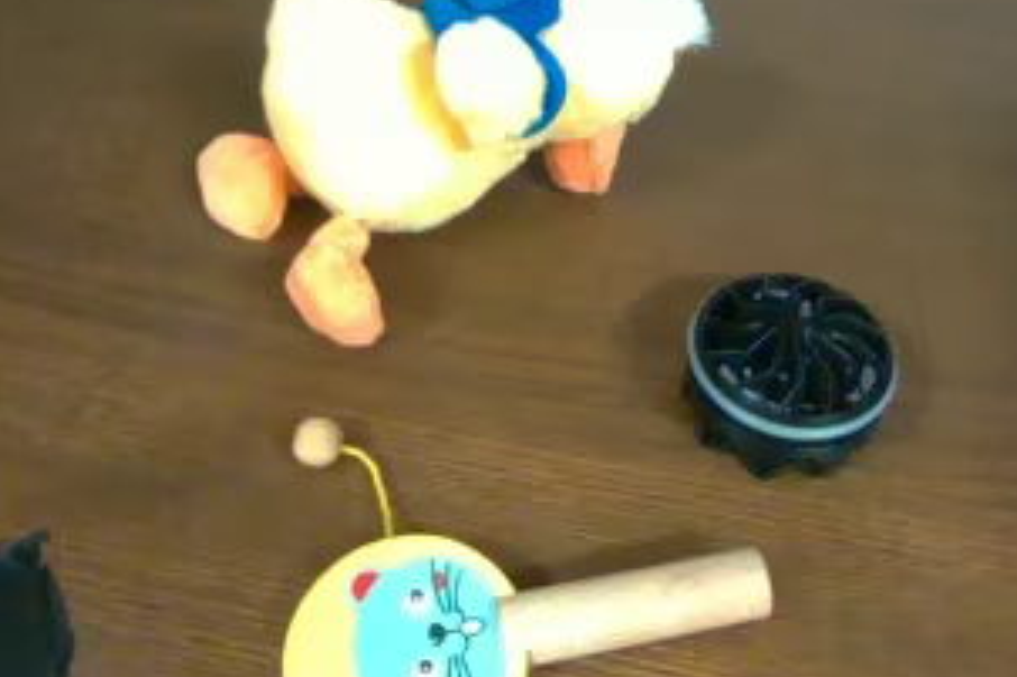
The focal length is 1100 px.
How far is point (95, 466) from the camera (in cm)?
25.8
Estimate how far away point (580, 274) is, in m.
0.315
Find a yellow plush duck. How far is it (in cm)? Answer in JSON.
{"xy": [425, 92], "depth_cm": 28.0}
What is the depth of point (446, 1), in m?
0.292
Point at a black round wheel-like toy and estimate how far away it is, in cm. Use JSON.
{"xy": [793, 378], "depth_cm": 26.6}
